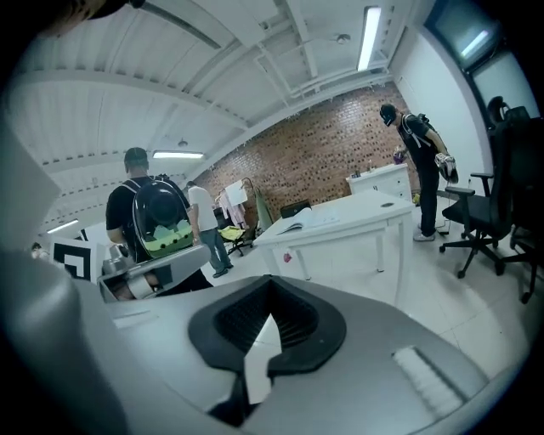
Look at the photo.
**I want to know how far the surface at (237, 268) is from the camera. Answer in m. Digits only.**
2.16

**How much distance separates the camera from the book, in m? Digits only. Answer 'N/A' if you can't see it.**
0.66

